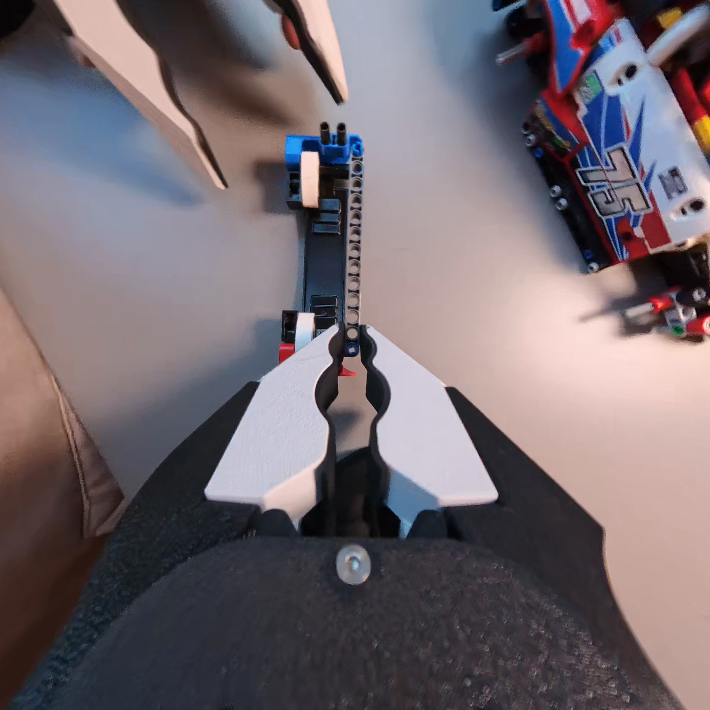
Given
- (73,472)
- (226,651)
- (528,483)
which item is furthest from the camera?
(73,472)

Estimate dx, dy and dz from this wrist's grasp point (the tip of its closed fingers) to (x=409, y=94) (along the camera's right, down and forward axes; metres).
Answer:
(0.032, -0.136, 0.020)

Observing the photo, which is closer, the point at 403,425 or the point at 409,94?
the point at 403,425

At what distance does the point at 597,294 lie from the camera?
171mm

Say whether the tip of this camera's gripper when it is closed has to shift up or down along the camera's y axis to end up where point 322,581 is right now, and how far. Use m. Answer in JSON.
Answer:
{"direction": "down", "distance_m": 0.051}

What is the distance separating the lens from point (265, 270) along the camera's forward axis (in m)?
0.173

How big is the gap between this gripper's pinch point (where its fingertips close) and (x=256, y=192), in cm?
10.0

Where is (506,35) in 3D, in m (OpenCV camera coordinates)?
(0.088, -0.184, 0.172)

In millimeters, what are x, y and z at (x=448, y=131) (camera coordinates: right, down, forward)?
(54, -129, 172)

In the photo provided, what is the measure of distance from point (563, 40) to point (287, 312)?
6.90 inches

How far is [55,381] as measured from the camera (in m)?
0.173

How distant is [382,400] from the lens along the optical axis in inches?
3.93

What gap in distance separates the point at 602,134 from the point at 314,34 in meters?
0.138

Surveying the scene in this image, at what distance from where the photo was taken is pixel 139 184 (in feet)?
0.567

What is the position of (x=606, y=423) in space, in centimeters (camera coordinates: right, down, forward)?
(14.4, 3.9, 17.1)

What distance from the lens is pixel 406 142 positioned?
172 mm

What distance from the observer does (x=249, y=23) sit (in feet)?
0.566

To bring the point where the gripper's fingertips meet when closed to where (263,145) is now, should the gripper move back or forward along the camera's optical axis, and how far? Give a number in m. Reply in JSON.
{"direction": "forward", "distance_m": 0.020}

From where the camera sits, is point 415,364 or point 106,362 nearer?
point 415,364

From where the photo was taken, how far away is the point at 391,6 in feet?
0.565

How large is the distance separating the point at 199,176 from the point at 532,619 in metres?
0.225

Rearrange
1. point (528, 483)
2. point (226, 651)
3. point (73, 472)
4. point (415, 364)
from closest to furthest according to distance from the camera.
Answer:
point (226, 651)
point (528, 483)
point (415, 364)
point (73, 472)

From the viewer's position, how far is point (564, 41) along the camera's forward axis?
0.435ft

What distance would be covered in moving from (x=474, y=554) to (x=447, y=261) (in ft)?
0.504

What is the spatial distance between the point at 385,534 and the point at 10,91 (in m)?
0.325

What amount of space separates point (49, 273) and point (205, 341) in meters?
0.099

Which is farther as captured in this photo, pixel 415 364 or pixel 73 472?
pixel 73 472
